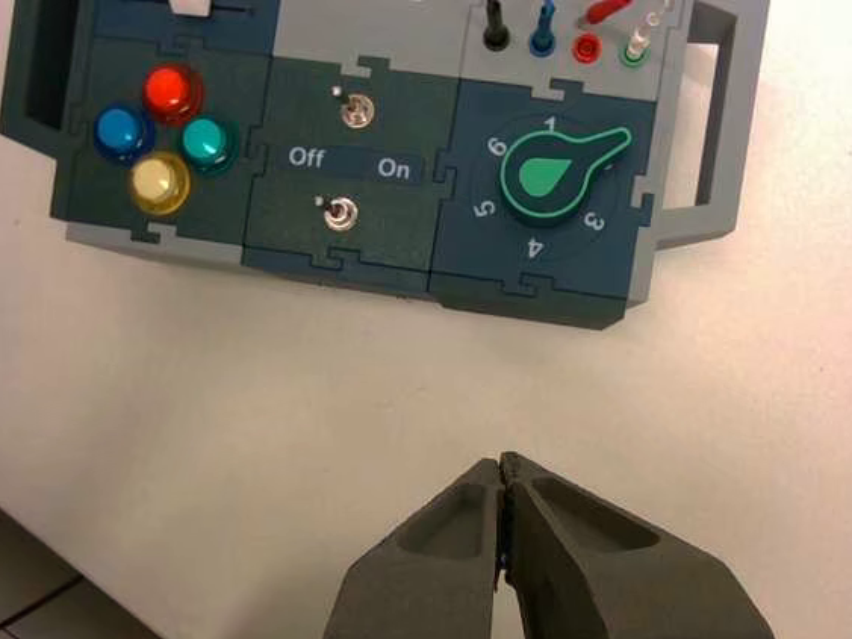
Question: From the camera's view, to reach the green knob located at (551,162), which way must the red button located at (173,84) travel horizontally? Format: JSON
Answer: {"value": "right"}

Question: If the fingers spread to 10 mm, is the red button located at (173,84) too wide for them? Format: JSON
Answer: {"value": true}

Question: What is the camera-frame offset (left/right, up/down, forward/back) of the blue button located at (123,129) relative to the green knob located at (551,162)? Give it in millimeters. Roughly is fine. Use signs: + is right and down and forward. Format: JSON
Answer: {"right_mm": -215, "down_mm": -27, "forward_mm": 31}

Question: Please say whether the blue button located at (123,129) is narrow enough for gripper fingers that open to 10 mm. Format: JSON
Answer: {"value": false}

